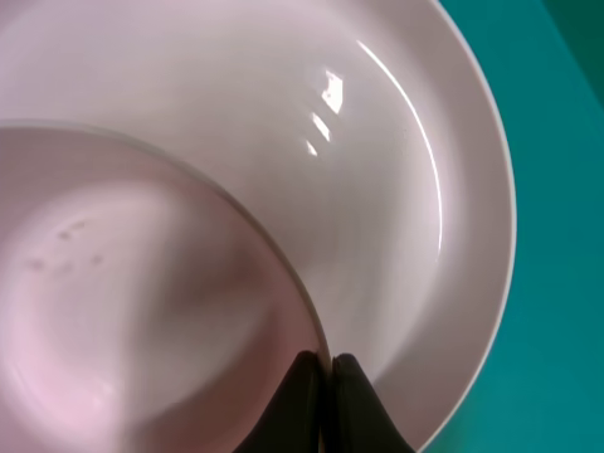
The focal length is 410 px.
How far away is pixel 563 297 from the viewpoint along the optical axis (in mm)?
132

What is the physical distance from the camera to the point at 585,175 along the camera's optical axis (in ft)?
0.418

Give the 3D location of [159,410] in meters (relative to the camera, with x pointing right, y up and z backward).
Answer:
(-0.046, -0.059, -0.133)

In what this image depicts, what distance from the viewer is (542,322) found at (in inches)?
5.26

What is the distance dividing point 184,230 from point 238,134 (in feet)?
0.112

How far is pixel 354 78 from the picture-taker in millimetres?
122

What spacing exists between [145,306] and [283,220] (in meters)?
0.051

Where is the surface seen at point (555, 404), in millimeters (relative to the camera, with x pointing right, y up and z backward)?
(89, -63, -137)

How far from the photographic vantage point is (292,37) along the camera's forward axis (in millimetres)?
122

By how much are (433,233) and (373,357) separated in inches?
1.77

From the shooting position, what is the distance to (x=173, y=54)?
0.412 feet

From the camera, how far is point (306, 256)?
0.131 m

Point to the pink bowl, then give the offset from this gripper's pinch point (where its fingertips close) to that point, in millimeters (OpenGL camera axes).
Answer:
(113, 277), offset (-64, 18, -36)

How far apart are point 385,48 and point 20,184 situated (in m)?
0.114

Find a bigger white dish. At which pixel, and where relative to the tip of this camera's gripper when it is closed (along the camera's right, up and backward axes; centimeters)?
(427,189), offset (3.4, 4.6, -3.0)

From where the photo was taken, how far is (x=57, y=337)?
0.434 feet
